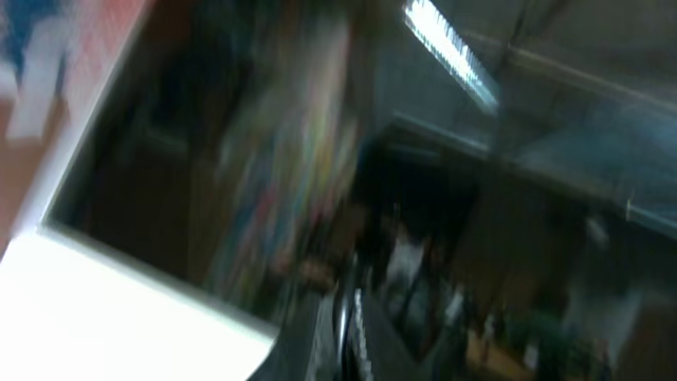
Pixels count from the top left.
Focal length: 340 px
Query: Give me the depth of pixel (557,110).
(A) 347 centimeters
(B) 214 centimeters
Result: B
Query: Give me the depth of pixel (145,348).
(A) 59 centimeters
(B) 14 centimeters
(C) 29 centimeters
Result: A
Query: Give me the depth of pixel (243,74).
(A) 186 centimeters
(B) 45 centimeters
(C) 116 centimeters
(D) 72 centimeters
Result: A
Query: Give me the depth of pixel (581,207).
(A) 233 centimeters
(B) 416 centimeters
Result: A
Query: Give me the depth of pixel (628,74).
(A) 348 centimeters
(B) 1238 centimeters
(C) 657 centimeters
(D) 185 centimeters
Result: D
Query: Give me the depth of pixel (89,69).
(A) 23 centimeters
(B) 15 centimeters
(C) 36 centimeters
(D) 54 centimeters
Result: D
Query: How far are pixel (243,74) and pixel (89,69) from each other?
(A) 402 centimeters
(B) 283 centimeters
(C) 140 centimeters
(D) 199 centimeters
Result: C
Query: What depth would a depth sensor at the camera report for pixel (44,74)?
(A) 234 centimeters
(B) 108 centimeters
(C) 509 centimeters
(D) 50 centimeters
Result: D
